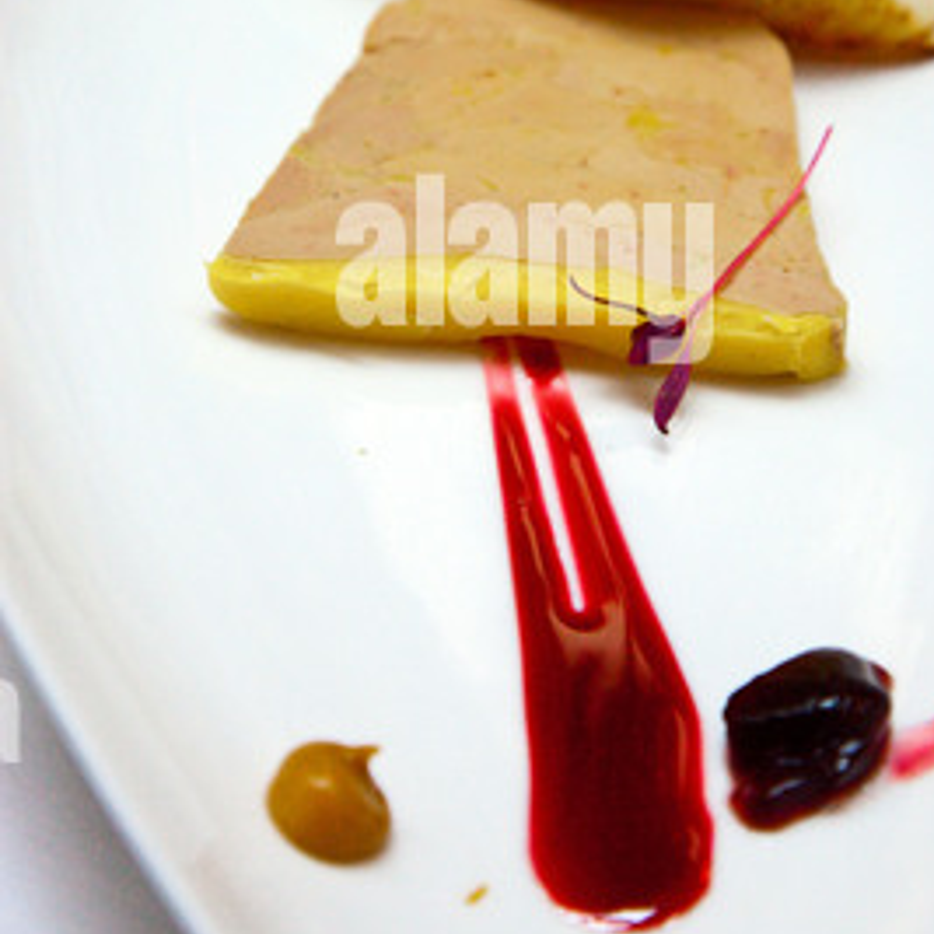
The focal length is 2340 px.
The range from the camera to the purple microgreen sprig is 26.7 centimeters.
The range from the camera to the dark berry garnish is 22.5 centimeters.
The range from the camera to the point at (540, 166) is 28.8 centimeters.
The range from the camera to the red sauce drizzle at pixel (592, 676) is 23.5 centimeters.
